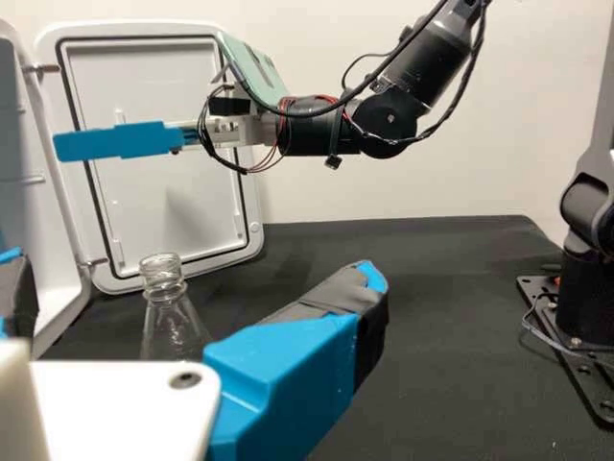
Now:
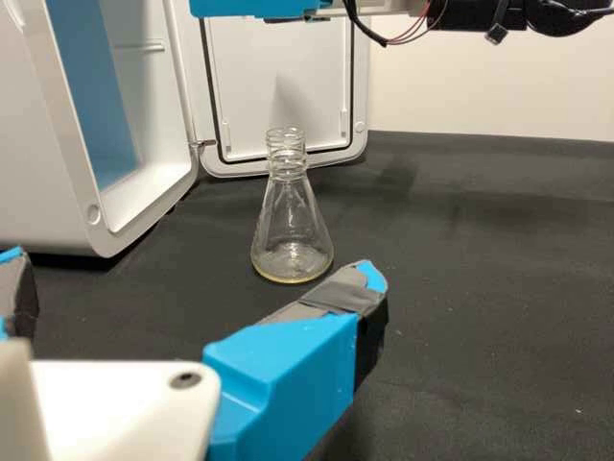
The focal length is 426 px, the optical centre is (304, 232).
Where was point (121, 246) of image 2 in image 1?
out of view
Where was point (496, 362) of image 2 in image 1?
[376, 458]
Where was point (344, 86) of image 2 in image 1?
[234, 193]
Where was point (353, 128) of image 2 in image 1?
[248, 229]
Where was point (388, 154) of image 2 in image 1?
[286, 247]
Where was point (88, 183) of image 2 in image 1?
out of view
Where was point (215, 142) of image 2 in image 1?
[106, 260]
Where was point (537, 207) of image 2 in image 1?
[414, 286]
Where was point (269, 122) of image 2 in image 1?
[163, 233]
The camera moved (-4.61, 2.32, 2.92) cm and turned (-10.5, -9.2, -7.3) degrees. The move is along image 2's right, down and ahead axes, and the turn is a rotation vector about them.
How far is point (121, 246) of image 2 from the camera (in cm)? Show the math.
Same point in image 1: out of view, so can't triangulate
Depth by eye: about 44.5 cm
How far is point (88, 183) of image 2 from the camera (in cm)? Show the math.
Same point in image 1: out of view, so can't triangulate
Depth by eye: about 39.4 cm
